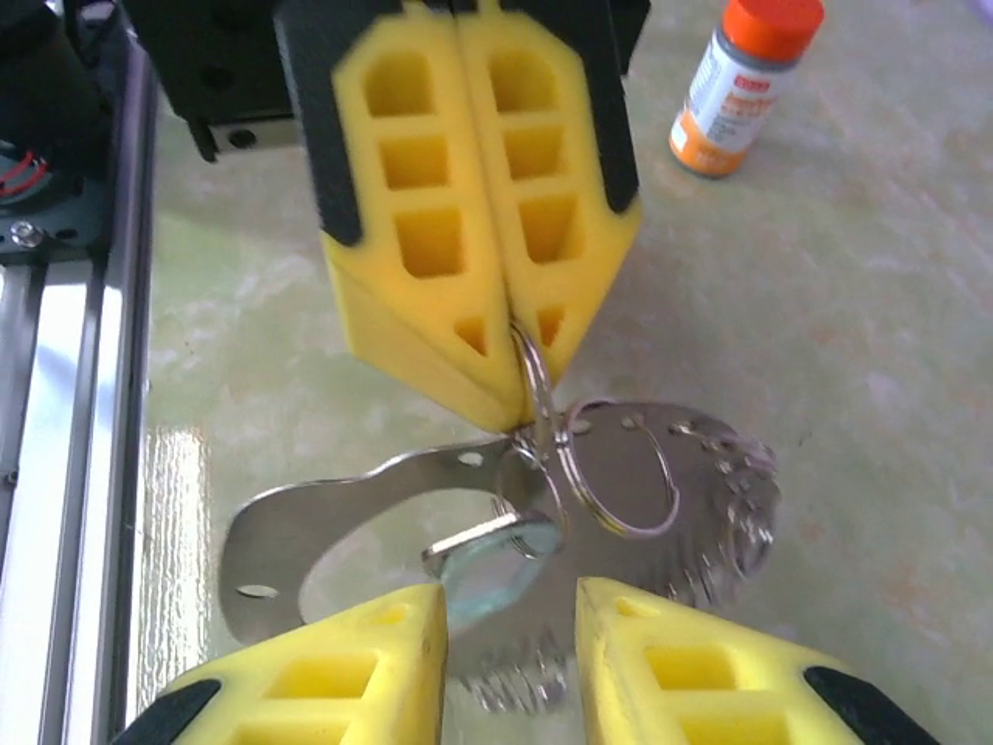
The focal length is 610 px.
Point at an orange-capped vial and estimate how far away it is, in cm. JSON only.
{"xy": [761, 39], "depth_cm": 32.6}
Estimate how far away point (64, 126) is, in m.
0.335
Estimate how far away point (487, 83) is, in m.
0.093
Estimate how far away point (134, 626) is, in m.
0.250
